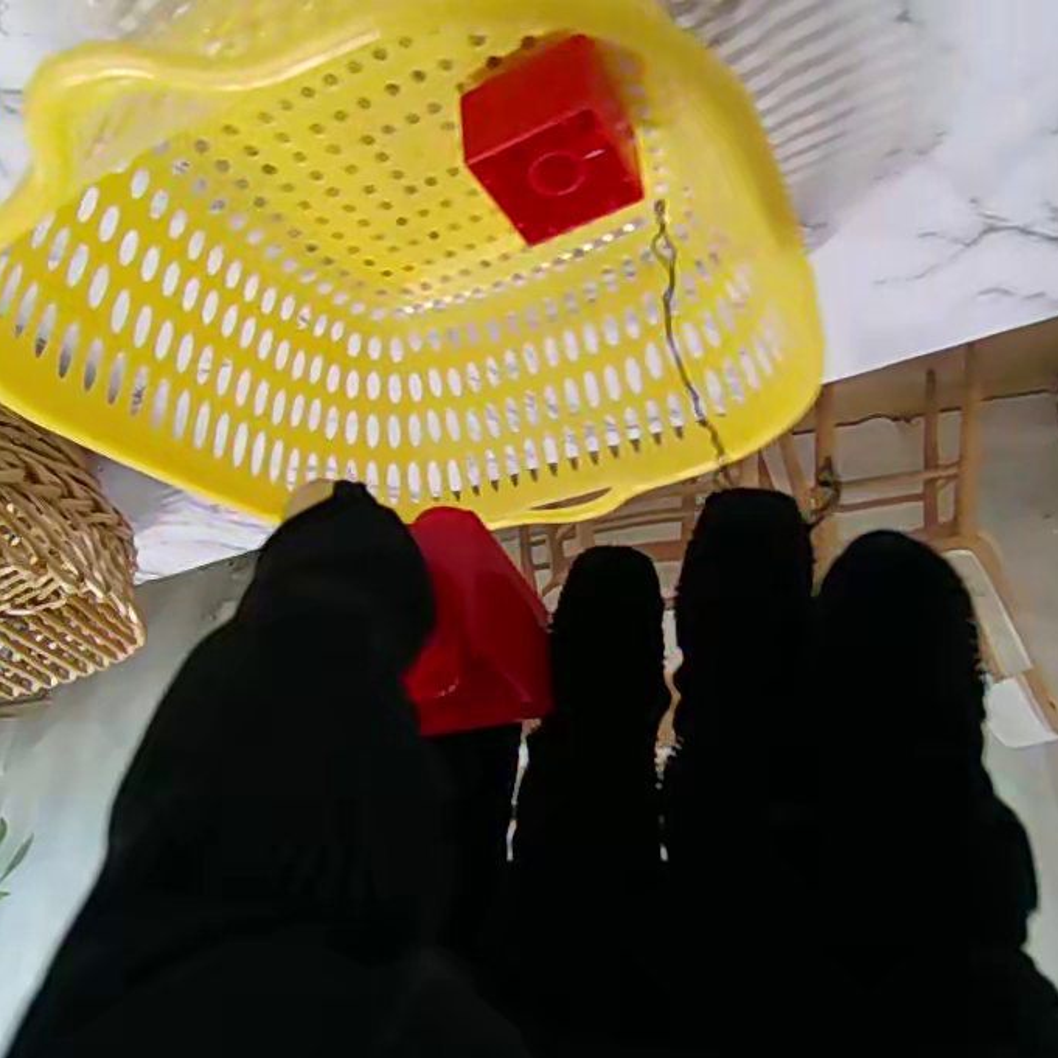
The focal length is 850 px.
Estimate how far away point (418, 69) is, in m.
0.187
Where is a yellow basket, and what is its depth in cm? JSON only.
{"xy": [249, 297], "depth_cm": 23.3}
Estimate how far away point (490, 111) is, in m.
0.184
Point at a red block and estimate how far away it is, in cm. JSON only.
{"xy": [546, 126], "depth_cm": 17.7}
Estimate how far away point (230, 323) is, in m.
0.230
